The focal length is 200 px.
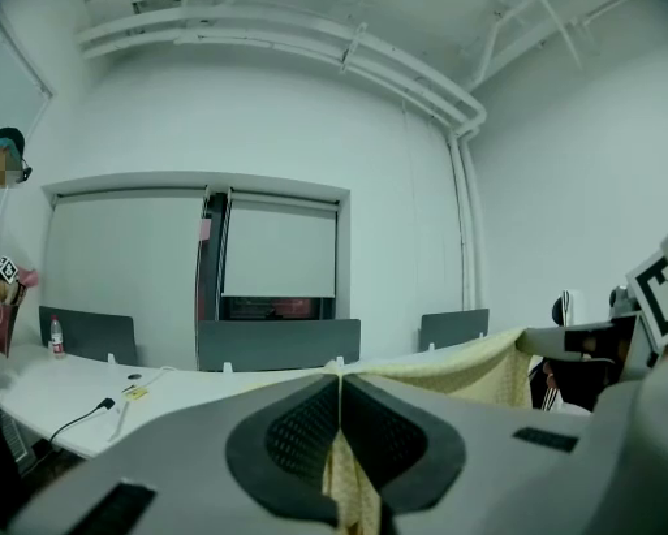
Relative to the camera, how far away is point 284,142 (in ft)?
3.47

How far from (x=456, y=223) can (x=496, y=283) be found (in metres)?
0.62

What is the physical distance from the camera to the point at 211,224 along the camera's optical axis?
105.7 centimetres

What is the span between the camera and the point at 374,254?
1.17m

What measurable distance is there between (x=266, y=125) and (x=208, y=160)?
40.7cm

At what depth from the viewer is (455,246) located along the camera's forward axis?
4.717 ft

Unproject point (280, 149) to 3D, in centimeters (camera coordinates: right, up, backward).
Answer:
(-31.3, 69.6, -104.4)

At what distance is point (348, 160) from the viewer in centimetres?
118.4

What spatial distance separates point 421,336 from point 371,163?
118.2 cm

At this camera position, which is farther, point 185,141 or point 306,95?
point 306,95

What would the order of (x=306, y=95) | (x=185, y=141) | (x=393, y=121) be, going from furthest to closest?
(x=393, y=121), (x=306, y=95), (x=185, y=141)

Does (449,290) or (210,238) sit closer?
(210,238)

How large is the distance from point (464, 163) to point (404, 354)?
185.0cm

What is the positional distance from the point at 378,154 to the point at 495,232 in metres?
1.20

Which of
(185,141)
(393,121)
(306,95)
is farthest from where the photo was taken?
(393,121)

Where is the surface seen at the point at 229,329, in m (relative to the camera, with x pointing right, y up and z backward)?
(-0.472, -0.279, -0.806)

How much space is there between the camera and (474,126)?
136.6 cm

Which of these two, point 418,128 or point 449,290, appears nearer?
point 449,290

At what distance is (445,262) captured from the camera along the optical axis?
1.38 meters

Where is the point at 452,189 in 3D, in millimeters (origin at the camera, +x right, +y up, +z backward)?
(1035, 698, -1516)

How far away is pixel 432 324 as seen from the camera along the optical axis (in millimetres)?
1136

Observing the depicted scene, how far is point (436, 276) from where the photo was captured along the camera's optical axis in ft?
4.36

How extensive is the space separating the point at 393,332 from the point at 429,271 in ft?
1.67
